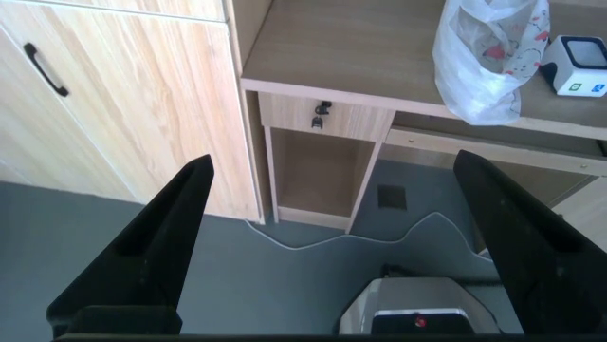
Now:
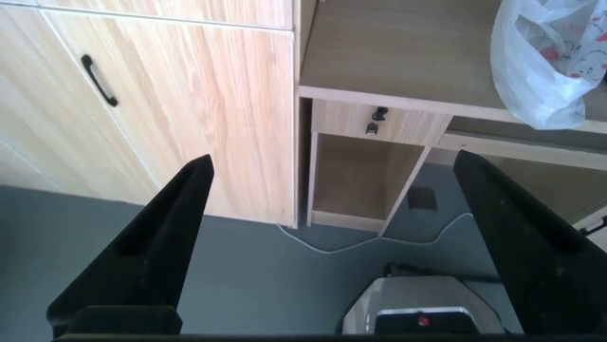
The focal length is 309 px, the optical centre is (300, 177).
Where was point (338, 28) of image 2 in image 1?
[290, 23]
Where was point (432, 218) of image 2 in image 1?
[401, 216]
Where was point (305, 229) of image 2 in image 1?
[273, 225]
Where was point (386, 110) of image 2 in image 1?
[330, 104]
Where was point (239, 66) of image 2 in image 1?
[180, 57]
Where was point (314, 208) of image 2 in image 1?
[279, 204]
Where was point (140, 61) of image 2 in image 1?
[84, 51]
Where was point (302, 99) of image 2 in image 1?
[248, 92]
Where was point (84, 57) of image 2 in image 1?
[27, 45]
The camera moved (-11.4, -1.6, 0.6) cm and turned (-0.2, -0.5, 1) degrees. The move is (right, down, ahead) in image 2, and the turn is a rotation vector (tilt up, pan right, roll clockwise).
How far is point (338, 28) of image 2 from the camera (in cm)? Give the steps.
In image 1: (290, 23)
Lens distortion: small
With the camera's turn undone = (290, 23) rotated by (0.2, 0.5, -1) degrees = (290, 22)
Disparity in x = 290 - 338 = -48 px
Pixels from centre = 290 - 300 = -10 px
Depth = (focal length * move right - pixels from centre * move ahead) / disparity = (309 * (-11.4) - (-10) * 0.6) / (-48) = (-3522.6 - (-6)) / (-48) = -3516.6 / (-48) = 73.3 cm
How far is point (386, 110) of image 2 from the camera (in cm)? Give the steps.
In image 1: (330, 104)
Lens distortion: small
With the camera's turn undone = (330, 104) rotated by (0.2, 0.5, -1) degrees = (331, 102)
Disparity in x = 331 - 386 = -55 px
Pixels from centre = 331 - 300 = 31 px
Depth = (focal length * move right - pixels from centre * move ahead) / disparity = (309 * (-11.4) - 31 * 0.6) / (-55) = (-3522.6 - 18.6) / (-55) = -3541.2 / (-55) = 64.4 cm
